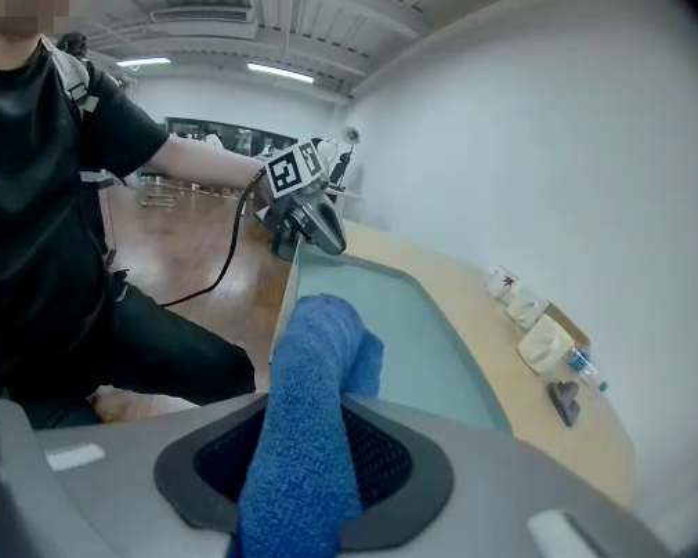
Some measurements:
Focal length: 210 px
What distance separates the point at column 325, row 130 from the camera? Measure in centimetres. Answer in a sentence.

The camera sees the point at column 325, row 130 at a depth of 418.9 centimetres.

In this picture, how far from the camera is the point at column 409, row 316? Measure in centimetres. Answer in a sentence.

The point at column 409, row 316 appears at a camera distance of 31.6 centimetres.

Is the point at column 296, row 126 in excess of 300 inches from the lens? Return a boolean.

False

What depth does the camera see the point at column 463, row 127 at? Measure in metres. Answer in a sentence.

The point at column 463, row 127 sits 1.337 metres from the camera.

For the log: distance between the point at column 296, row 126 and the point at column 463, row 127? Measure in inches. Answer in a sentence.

Measured in 3D, the distance from the point at column 296, row 126 to the point at column 463, row 127 is 154.5 inches.

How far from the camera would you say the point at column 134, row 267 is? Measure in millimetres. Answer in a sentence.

The point at column 134, row 267 is at a depth of 1092 millimetres.

